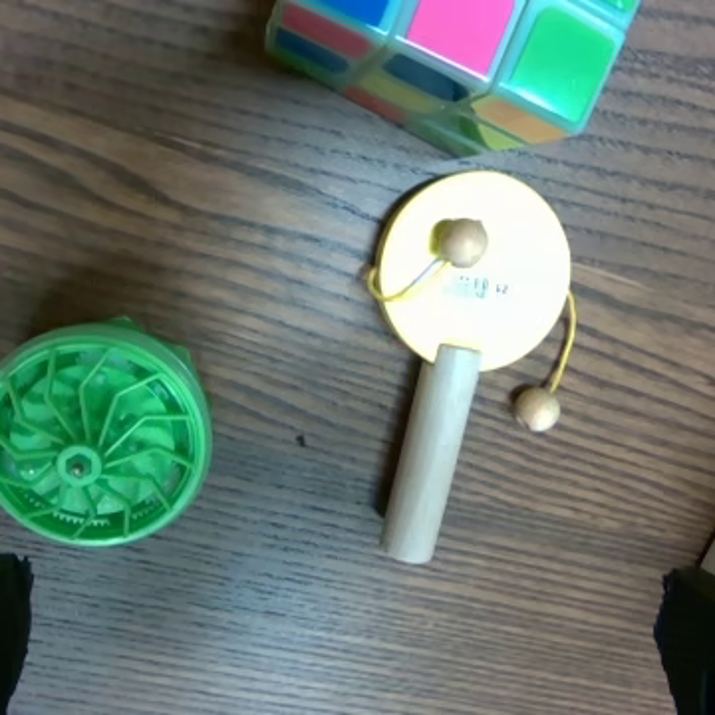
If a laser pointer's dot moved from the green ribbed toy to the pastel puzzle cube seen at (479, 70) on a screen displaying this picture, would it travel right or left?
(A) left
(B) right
B
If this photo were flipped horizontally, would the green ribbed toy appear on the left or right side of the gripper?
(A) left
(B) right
B
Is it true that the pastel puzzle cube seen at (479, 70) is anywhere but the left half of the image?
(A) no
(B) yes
B
